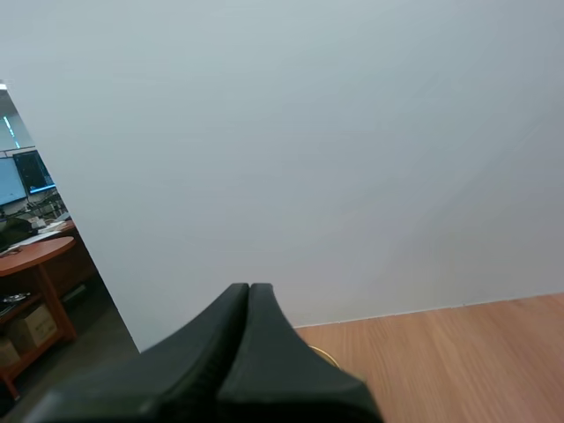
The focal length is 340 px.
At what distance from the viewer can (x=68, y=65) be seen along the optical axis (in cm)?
47.6

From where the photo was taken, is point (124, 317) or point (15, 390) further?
point (15, 390)

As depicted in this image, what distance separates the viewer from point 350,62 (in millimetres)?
429

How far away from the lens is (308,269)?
55.0cm

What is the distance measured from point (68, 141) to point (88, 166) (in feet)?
0.149

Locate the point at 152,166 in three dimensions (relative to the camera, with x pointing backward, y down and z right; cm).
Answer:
(-51.8, -6.8, -20.5)

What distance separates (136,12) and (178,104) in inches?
4.79

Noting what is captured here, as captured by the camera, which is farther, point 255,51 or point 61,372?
point 61,372

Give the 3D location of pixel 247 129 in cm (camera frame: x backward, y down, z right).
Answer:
(-47.7, -11.2, -5.7)

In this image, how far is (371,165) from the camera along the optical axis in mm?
479

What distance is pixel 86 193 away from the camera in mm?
553

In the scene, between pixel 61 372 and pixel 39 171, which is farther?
pixel 39 171

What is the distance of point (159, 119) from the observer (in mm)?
487

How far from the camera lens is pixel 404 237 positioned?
51.0cm

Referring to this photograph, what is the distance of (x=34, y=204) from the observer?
3.075 metres

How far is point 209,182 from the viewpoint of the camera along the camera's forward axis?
1.693 ft

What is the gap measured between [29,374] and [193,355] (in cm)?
259.9

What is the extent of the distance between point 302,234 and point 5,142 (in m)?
3.596

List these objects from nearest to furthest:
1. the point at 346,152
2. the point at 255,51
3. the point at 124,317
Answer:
the point at 255,51, the point at 346,152, the point at 124,317

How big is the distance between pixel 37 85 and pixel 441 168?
58.7 centimetres

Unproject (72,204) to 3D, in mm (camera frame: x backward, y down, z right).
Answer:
(-565, -11, -358)

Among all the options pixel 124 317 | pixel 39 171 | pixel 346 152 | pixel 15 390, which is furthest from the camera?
pixel 39 171

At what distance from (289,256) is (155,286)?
251 millimetres
